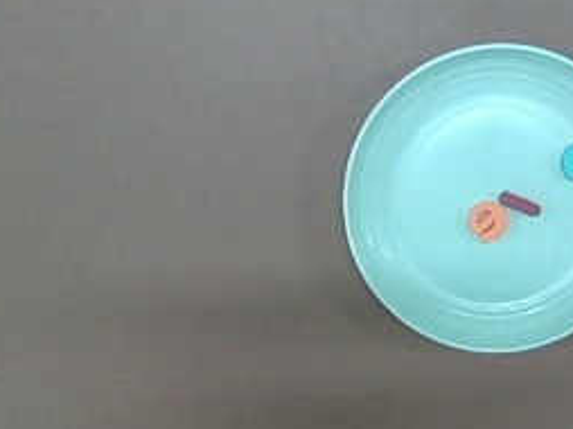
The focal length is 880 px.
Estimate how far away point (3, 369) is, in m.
0.603
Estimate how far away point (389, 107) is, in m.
0.549
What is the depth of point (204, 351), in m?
0.600
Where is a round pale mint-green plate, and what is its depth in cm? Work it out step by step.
Location: (481, 120)
Edge pixels: (498, 44), (498, 351)
Apparent size = 351 - 44 = 307 px
True size ≈ 19.7 cm
Depth = focal length × true size / apparent size = 880 × 19.7 / 307 = 56.5 cm
